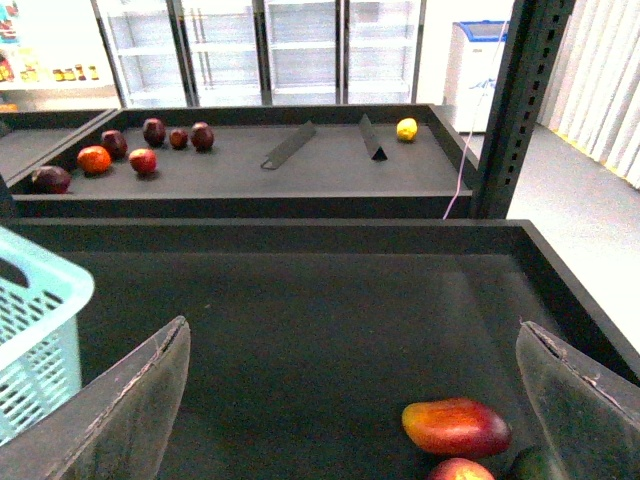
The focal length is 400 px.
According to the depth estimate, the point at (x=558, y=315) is 0.66 m from the camera.
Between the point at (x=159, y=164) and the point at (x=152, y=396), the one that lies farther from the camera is the point at (x=159, y=164).
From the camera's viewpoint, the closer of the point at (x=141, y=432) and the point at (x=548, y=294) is the point at (x=141, y=432).
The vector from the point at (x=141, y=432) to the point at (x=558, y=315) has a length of 0.73 m.
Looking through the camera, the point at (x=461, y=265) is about 0.81 m away.
